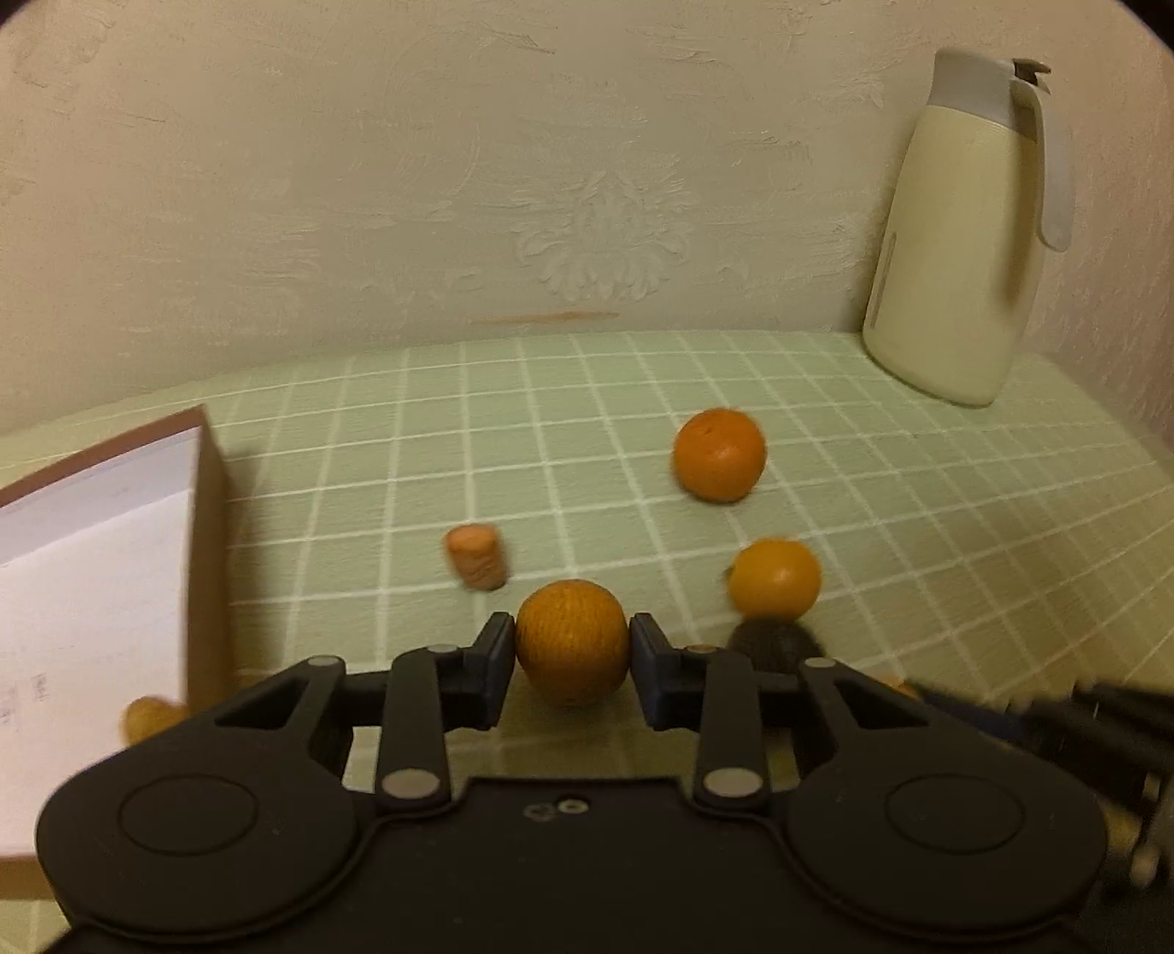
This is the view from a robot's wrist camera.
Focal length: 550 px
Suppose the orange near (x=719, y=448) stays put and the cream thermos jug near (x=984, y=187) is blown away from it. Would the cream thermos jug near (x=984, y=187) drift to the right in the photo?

yes

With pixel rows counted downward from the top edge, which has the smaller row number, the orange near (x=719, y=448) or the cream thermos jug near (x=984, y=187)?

the cream thermos jug

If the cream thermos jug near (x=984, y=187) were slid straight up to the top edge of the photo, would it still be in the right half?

yes

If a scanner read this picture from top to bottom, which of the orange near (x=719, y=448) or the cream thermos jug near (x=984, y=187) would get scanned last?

the orange

